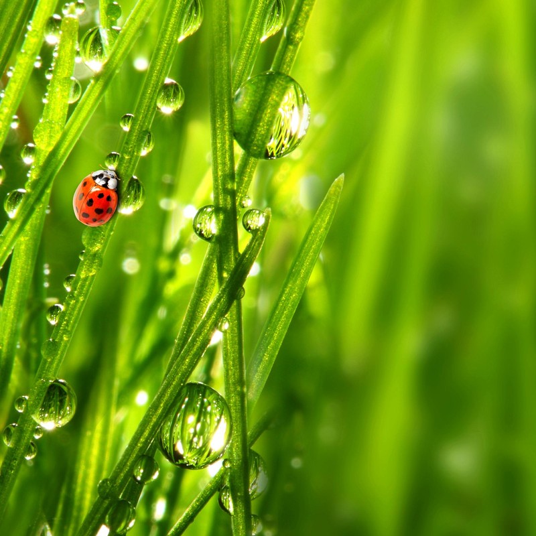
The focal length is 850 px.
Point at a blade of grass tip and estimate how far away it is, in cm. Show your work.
Position in the image: (291, 293)
Edge pixels: (249, 410), (342, 175)
Size in the image = √((342 - 249)² + (410 - 175)²) = 253 px
Real size ≈ 2.6 cm
Depth = focal length × real size / size in the image = 850 × 2.6 / 253 = 8.7 cm
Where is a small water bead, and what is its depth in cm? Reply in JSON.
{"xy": [195, 427], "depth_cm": 8.2}
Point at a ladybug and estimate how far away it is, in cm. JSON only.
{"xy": [96, 197], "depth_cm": 9.6}
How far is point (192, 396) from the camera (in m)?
0.084
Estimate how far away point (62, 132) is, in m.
0.082
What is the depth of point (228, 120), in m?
0.079
